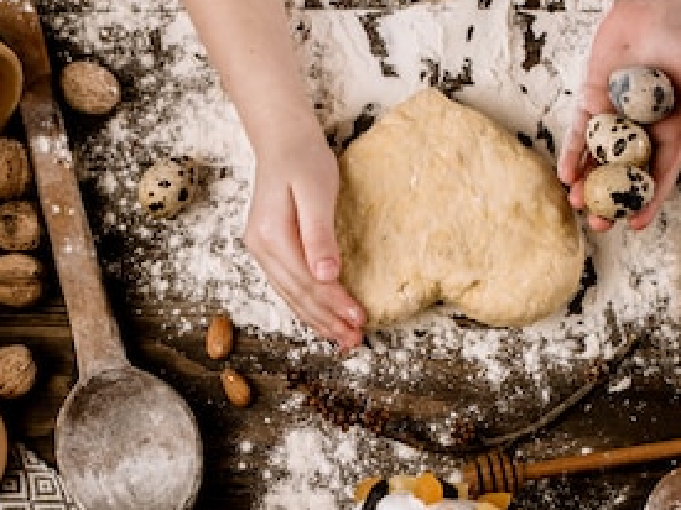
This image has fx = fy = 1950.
What's the minimum gripper opening that fits around the heart-shaped dough at pixel (454, 219)?
Answer:
13.6 cm.
